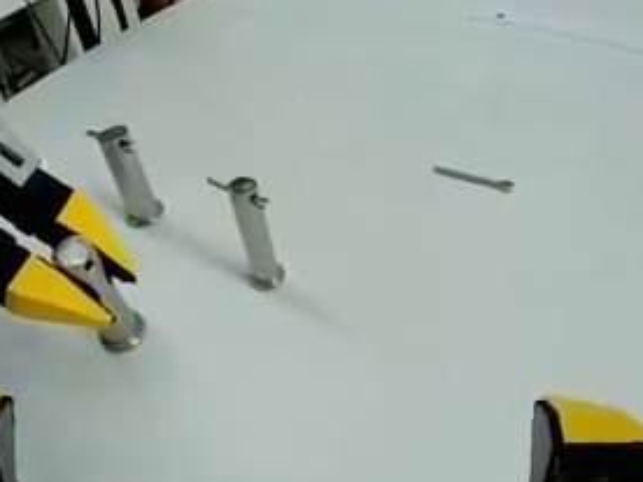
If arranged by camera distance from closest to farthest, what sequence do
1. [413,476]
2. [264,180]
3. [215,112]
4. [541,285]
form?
[413,476] → [541,285] → [264,180] → [215,112]

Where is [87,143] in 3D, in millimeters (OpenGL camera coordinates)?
(-203, 84, -389)

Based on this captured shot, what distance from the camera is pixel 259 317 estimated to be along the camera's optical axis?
0.240 metres

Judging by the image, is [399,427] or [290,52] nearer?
[399,427]

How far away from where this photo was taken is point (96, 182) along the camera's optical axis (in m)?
0.342

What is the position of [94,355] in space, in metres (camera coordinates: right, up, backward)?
(-0.114, -0.061, -0.230)

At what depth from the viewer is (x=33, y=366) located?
225 millimetres

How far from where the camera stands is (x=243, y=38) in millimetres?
516

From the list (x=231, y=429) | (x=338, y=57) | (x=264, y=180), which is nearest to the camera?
(x=231, y=429)

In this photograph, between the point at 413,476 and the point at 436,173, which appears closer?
the point at 413,476

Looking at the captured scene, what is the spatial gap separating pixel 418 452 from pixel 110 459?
5.10 inches

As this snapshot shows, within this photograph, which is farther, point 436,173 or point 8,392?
point 436,173

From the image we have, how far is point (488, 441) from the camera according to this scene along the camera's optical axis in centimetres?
18.2

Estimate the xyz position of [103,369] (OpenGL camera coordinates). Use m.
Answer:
(-0.106, -0.066, -0.223)

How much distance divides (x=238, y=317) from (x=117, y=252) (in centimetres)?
6.8

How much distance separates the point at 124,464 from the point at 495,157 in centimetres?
28.0

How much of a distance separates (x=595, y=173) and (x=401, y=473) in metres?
0.226

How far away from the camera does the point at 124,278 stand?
0.217 meters

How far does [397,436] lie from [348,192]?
0.159 metres

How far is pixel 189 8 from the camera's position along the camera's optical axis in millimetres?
644

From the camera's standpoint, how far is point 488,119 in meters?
0.343

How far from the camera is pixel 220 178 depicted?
1.075 ft

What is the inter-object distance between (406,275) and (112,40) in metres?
0.551
